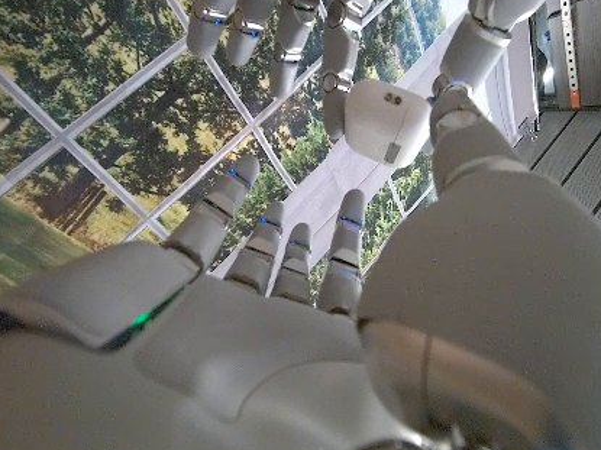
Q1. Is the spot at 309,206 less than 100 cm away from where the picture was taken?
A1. yes

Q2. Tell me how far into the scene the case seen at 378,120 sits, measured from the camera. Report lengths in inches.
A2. The camera is 6.0 in from the case seen at 378,120.

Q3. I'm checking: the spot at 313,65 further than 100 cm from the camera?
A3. no

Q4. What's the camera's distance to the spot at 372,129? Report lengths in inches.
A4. It's about 6.1 in away.

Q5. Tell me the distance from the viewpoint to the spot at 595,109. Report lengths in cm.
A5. 175.9 cm or so.

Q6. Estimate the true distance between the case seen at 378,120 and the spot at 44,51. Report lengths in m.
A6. It's about 0.405 m.

